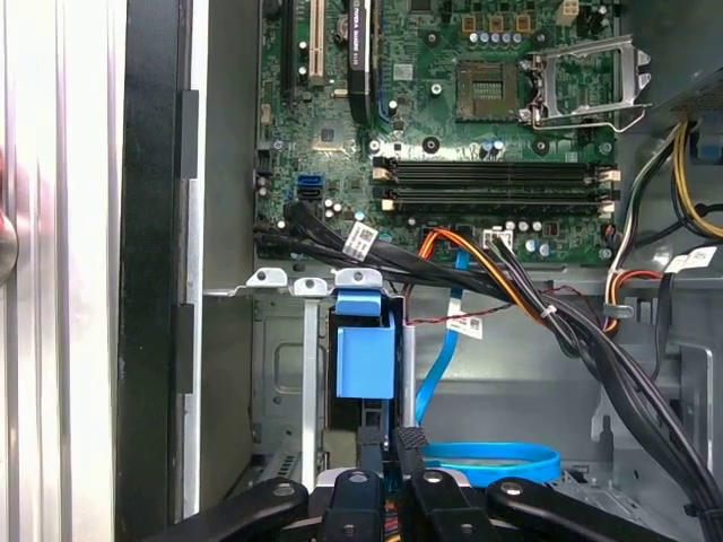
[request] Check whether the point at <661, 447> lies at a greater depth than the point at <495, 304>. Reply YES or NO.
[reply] NO
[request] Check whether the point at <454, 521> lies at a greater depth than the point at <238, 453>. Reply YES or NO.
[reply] NO
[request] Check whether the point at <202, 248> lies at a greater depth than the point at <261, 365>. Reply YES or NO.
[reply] NO
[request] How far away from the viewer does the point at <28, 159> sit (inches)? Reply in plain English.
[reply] Seen from the camera, the point at <28, 159> lies at a depth of 13.3 inches.
